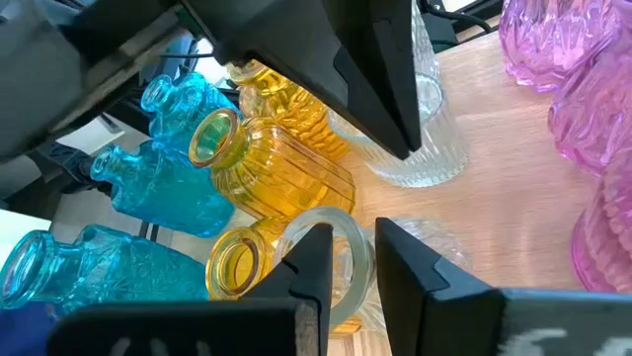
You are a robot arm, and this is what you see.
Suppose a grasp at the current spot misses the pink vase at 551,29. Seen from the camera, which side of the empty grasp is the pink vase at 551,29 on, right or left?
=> right
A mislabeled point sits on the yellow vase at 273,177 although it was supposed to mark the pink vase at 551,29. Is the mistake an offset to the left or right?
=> left
